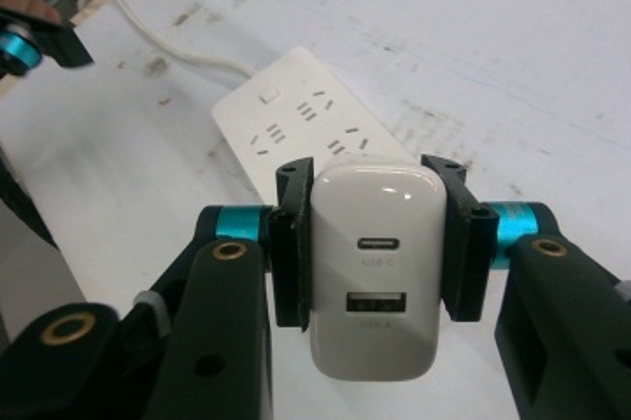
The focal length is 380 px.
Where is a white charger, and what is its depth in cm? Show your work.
Pixel: (379, 196)
Edge pixels: (367, 380), (380, 160)
Apparent span = sqrt((380 - 367)**2 + (380 - 160)**2) = 220 px
Physical span ~ 6.0 cm
Depth = focal length * physical span / apparent span = 380 * 6.0 / 220 = 10.4 cm
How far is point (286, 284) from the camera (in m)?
0.089
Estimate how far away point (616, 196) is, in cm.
20.0
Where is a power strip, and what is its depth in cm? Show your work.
Pixel: (291, 118)
Edge pixels: (247, 174), (358, 100)
Apparent span = sqrt((358 - 247)**2 + (174 - 100)**2) = 133 px
Physical span ~ 8.6 cm
Depth = focal length * physical span / apparent span = 380 * 8.6 / 133 = 24.6 cm
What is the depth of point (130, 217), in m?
0.302
